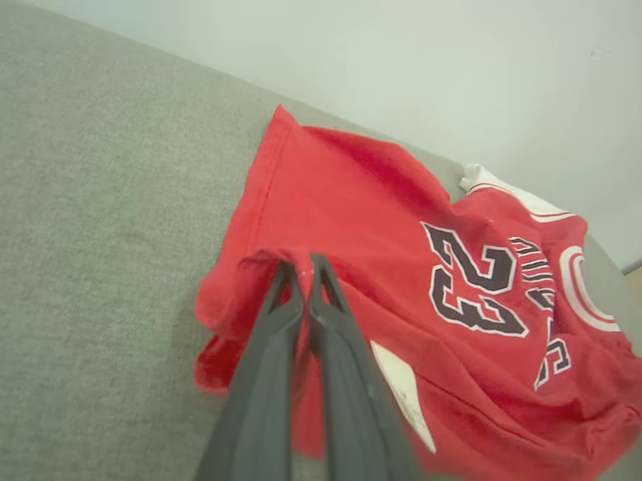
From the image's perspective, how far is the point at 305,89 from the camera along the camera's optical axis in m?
0.524

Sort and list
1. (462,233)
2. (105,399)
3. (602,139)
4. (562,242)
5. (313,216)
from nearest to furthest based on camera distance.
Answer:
(105,399) < (313,216) < (462,233) < (562,242) < (602,139)

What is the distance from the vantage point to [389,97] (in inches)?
22.02

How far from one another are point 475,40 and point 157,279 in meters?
0.580

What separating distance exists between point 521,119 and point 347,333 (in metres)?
0.712

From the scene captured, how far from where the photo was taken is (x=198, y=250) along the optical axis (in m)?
0.168

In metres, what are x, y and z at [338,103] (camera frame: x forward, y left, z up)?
(0.552, -0.029, 0.230)

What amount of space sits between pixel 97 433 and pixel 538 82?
0.741 meters

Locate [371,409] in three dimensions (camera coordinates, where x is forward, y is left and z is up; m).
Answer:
(0.060, -0.010, -0.032)

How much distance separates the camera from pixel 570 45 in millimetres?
540

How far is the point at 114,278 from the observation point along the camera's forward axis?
0.139 meters

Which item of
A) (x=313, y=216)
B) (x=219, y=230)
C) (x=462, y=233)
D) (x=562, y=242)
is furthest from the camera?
(x=562, y=242)

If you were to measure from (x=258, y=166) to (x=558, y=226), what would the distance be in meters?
0.334

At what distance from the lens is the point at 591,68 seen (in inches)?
22.66

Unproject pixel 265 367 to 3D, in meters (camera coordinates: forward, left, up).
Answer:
(0.063, 0.011, -0.026)

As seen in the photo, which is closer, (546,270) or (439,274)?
(439,274)

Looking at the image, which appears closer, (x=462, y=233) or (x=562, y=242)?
(x=462, y=233)

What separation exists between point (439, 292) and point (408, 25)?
1.404ft

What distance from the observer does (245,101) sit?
0.296 meters

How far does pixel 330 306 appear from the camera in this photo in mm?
82

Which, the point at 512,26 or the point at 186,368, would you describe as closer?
the point at 186,368

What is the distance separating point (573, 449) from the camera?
0.609ft

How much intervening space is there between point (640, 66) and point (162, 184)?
808mm
